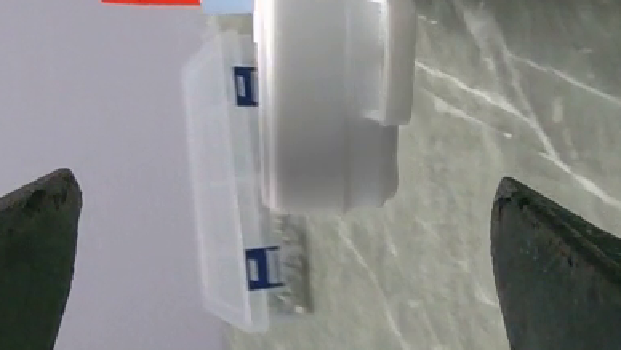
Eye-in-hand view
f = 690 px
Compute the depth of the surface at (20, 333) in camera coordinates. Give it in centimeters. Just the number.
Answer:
12.1
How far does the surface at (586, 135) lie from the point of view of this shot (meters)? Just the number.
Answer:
0.223
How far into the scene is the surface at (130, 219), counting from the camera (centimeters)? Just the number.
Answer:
67.2
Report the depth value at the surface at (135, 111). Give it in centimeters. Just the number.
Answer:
65.9
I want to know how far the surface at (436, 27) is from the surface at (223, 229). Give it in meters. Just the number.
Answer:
0.258
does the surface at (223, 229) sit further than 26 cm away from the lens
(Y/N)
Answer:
Y
